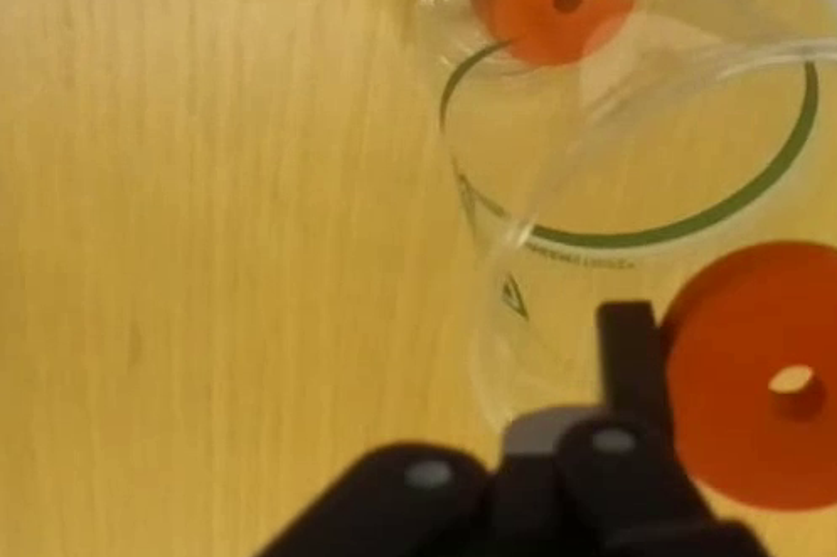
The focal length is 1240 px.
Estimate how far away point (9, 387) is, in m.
0.297
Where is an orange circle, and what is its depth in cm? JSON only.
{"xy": [787, 312], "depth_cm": 15.9}
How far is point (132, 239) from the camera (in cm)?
28.4
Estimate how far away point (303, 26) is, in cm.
26.7
